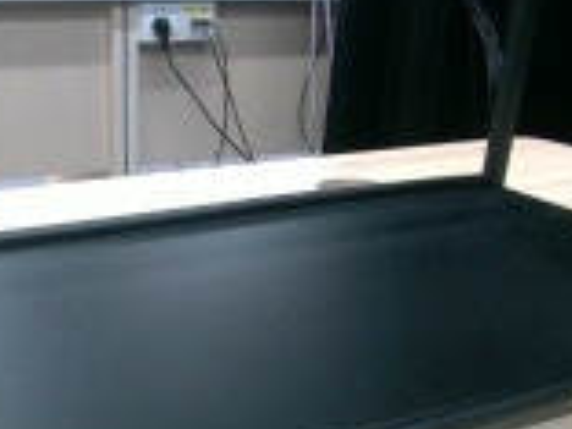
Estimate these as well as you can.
**Question:** Can you measure the surface at (144, 31) to the surface at (64, 408)? A rough figure will do.
**Answer:** ~5 feet.

**Question:** I wonder if the surface at (64, 408) is further away from the camera than the surface at (438, 23).
**Answer:** No.

**Question:** How far off is the surface at (53, 49) from whoever took this picture? A rough figure will do.
**Answer:** ~5 feet.

**Question:** the camera and the surface at (489, 379) more than 0.5 feet apart?
**Answer:** Yes.

**Question:** What is the depth value of the surface at (482, 111)? A rough figure will do.
**Answer:** ~5 feet.

**Question:** camera distance: the surface at (342, 181) less than the surface at (144, 31)?
**Answer:** Yes.

**Question:** Estimate the true distance between the surface at (342, 181) and the surface at (53, 49). A rough figure will do.
**Answer:** ~4 feet.

**Question:** For the log: distance between the surface at (489, 379) and the surface at (438, 23)? A rough figure will do.
**Answer:** ~4 feet.

